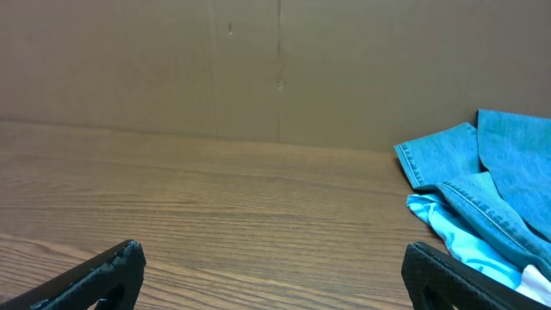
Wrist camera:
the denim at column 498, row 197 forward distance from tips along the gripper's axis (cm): 23.9
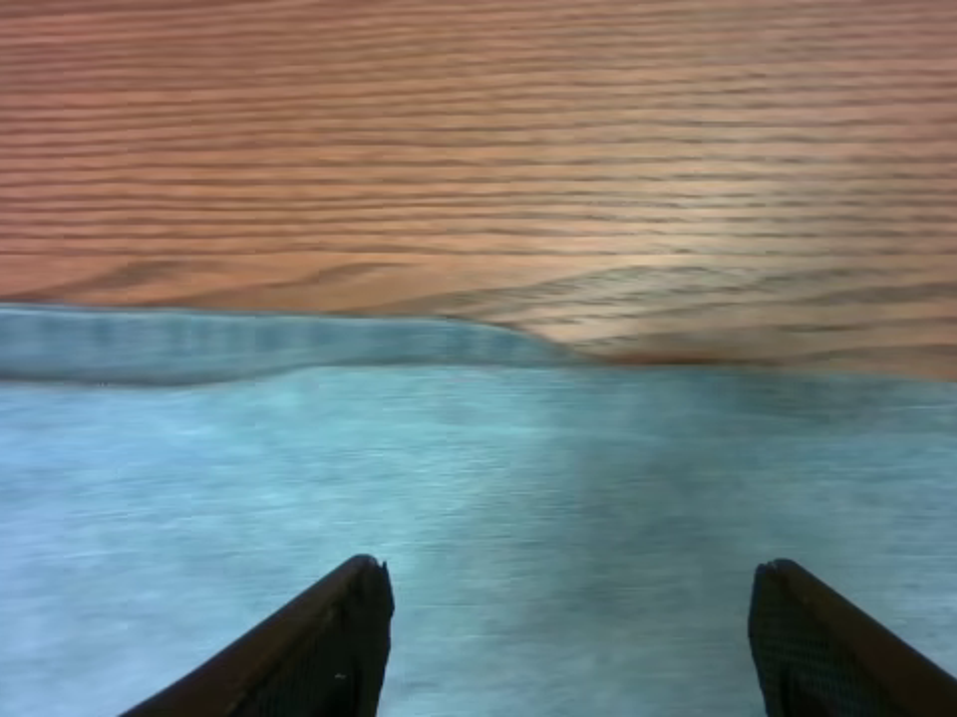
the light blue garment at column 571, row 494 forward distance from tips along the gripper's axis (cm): 8.4
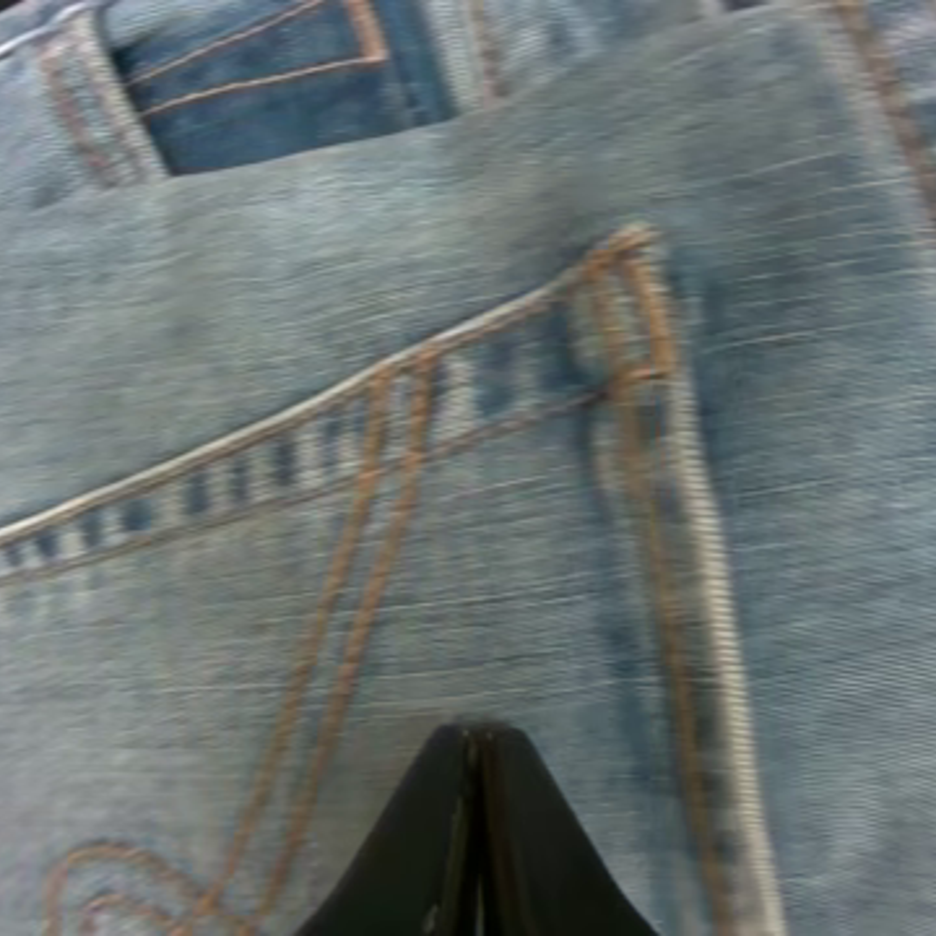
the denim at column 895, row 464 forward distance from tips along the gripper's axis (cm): 1.9
